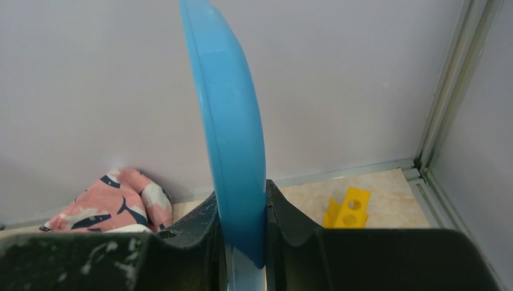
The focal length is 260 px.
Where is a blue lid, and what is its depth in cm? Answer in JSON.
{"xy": [223, 81], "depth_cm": 8.5}
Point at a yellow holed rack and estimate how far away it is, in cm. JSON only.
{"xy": [346, 215], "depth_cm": 45.0}
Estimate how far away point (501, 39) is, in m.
0.37
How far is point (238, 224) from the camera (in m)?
0.08
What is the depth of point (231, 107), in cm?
8.5
